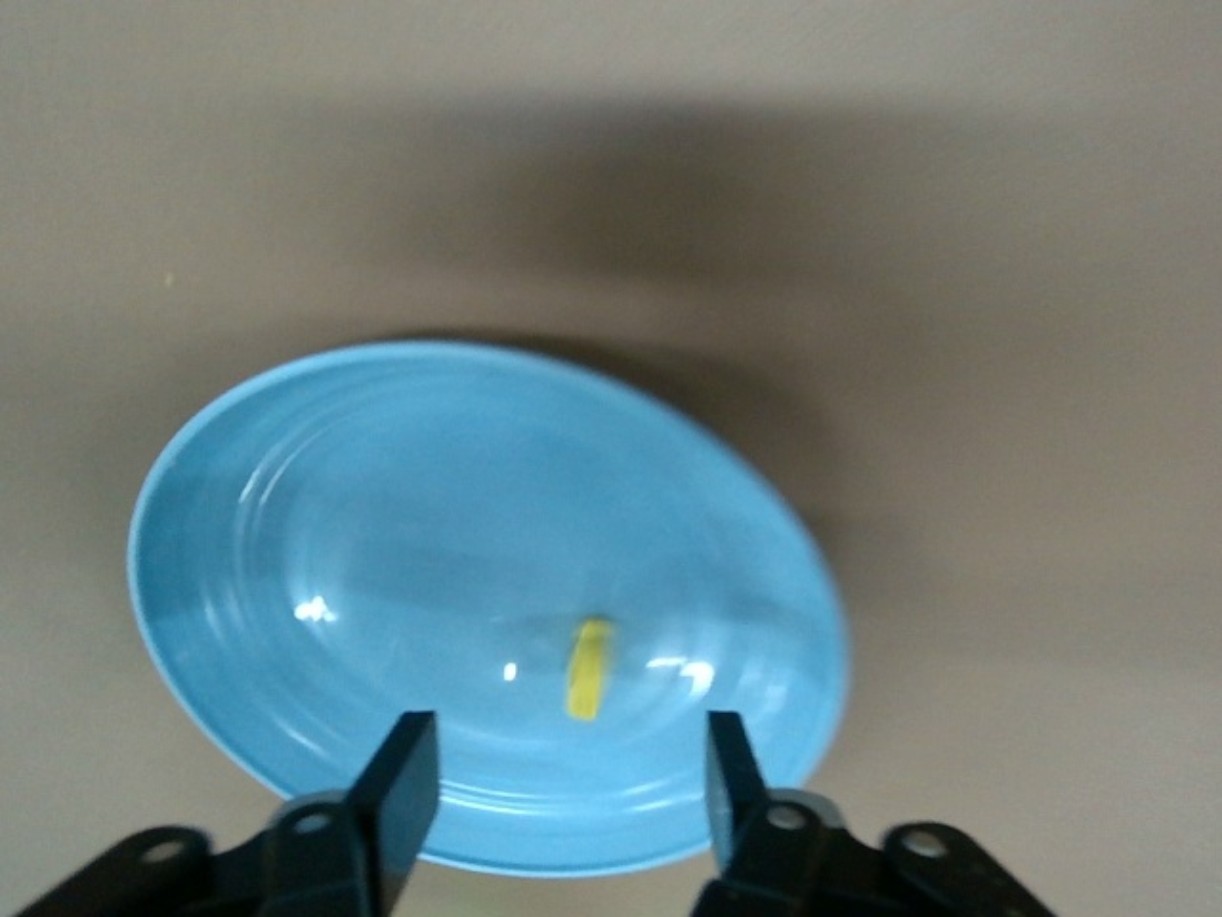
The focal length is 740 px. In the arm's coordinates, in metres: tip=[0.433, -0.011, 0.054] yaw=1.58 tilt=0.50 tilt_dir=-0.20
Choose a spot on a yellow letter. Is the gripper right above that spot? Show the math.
Yellow letter: at (589, 669)
Spot straight below the gripper: (601, 577)
Gap right in the picture ~ -0.003 m
Gap up in the picture ~ -0.028 m
Picture right, in the arm's axes = (cos(yaw), sin(yaw)) = (cos(1.58), sin(1.58)) = (-0.009, 1.000)
Picture up, in the arm's axes = (-sin(yaw), cos(yaw)) = (-1.000, -0.009)
Move = gap right * picture right + gap up * picture up = -0.003 * (-0.009, 1.000) + (-0.028) * (-1.000, -0.009) = (0.028, -0.003) m
Target = tip + move = (0.433, -0.011) + (0.028, -0.003) = (0.461, -0.014) m
Distance to move = sqrt(0.028**2 + (-0.003)**2) = 0.028 m
Lined up (within 0.02 m)? 0.028 >= 0.02, so no
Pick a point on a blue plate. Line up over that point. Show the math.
Blue plate: at (422, 518)
Spot straight below the gripper: (601, 577)
Gap right in the picture ~ -0.050 m
Gap up in the picture ~ 0.017 m
Picture right, in the arm's axes = (cos(yaw), sin(yaw)) = (cos(1.58), sin(1.58)) = (-0.009, 1.000)
Picture up, in the arm's axes = (-sin(yaw), cos(yaw)) = (-1.000, -0.009)
Move = gap right * picture right + gap up * picture up = -0.050 * (-0.009, 1.000) + 0.017 * (-1.000, -0.009) = (-0.017, -0.050) m
Target = tip + move = (0.433, -0.011) + (-0.017, -0.050) = (0.416, -0.061) m
Distance to move = sqrt((-0.017)**2 + (-0.050)**2) = 0.053 m
Lined up to begin with (within 0.02 m)? 0.053 >= 0.02, so no
